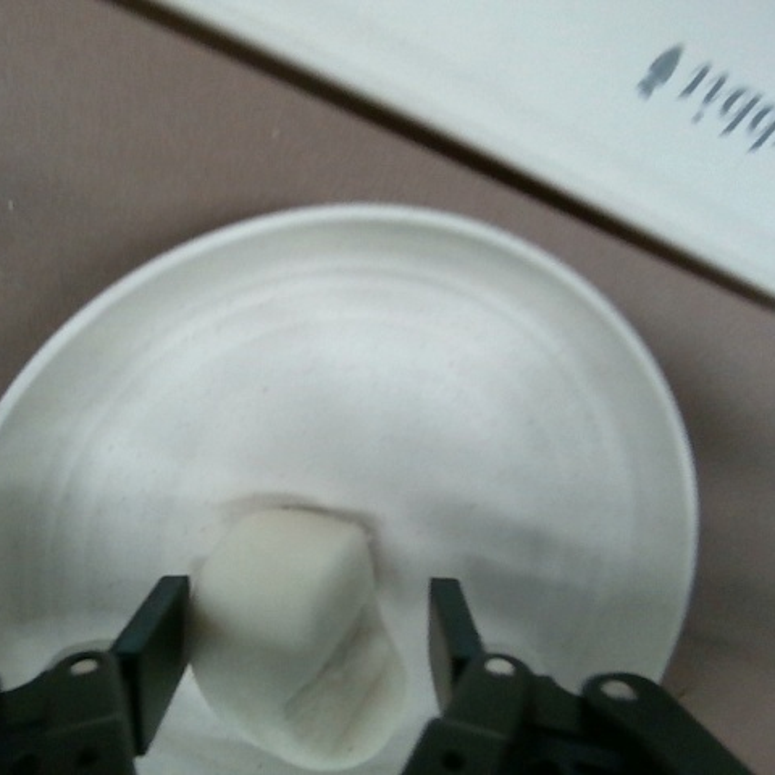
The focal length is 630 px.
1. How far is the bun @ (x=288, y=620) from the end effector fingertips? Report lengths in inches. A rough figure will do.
1 in
